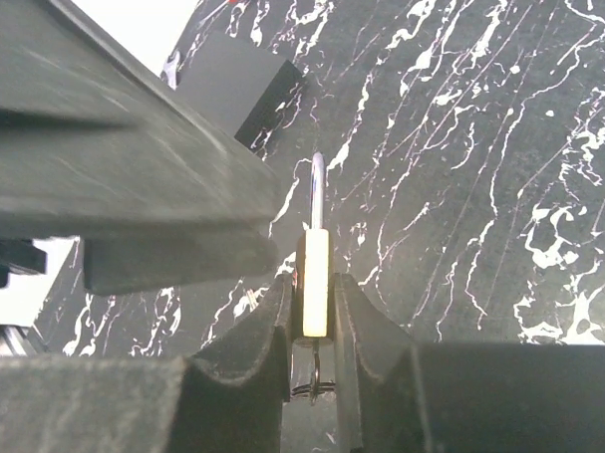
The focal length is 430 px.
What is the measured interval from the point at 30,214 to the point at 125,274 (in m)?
0.096

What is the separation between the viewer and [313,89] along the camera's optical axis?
0.438m

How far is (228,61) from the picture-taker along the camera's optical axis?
0.500m

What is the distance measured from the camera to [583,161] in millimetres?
267

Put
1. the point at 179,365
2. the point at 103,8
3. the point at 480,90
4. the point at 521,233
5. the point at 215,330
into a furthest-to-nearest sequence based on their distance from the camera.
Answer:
the point at 103,8
the point at 215,330
the point at 480,90
the point at 521,233
the point at 179,365

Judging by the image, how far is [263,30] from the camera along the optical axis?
1.722ft

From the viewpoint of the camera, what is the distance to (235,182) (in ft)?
0.310

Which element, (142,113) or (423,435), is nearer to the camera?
(423,435)

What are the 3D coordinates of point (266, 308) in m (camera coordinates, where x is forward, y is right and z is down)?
(0.110, -0.009, 0.021)

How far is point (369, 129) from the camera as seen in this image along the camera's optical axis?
37.7 cm

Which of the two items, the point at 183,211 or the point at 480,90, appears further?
the point at 480,90

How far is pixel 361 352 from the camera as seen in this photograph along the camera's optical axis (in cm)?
7.8

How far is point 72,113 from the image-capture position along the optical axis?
0.298ft

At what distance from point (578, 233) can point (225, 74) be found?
393mm

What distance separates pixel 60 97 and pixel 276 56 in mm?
389

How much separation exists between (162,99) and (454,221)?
25.2 centimetres

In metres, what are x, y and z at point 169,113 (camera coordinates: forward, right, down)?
(0.096, -0.029, -0.025)

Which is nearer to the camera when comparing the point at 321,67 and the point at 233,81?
the point at 321,67

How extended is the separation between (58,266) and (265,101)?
0.404 metres

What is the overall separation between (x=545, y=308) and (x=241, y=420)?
25.4 cm

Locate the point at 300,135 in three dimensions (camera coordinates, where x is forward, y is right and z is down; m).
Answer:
(0.425, -0.002, -0.089)

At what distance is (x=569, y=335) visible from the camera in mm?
241

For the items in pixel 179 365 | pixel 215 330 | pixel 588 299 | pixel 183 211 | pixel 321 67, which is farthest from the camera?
pixel 321 67
